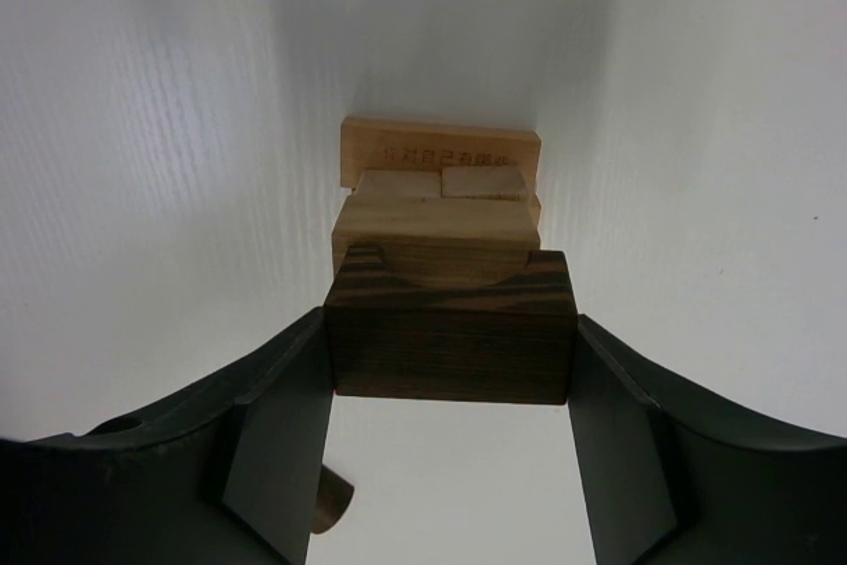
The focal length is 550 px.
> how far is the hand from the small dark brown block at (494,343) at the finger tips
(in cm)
About 2.2 cm.
